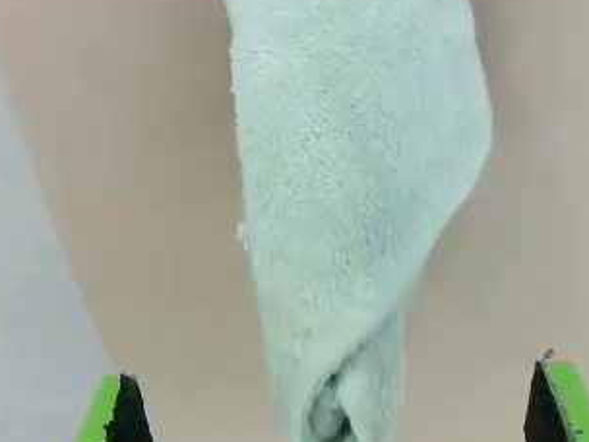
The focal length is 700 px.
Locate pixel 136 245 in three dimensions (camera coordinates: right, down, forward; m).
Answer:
(-0.085, 0.013, 0.373)

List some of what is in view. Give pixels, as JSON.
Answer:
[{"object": "pale green cone towel", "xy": [349, 94]}]

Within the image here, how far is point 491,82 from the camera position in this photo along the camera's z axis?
0.307 metres

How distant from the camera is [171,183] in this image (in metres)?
0.356

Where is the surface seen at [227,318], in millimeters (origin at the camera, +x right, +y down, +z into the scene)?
(-37, 53, 380)

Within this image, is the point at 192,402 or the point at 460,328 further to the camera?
the point at 192,402

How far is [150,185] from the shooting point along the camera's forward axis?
358 millimetres

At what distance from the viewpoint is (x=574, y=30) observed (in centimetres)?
29.0

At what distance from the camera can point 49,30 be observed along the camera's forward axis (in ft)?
1.104

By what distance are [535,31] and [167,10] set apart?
172mm

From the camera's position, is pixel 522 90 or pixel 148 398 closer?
pixel 522 90

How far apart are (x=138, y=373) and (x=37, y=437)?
1.519 m

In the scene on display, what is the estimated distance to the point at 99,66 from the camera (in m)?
0.339

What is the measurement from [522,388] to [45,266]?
1.316 meters

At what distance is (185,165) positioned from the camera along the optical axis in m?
0.350

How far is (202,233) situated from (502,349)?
0.557 feet

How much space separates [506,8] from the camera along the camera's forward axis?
0.293 meters

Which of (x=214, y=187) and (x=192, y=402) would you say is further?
(x=192, y=402)
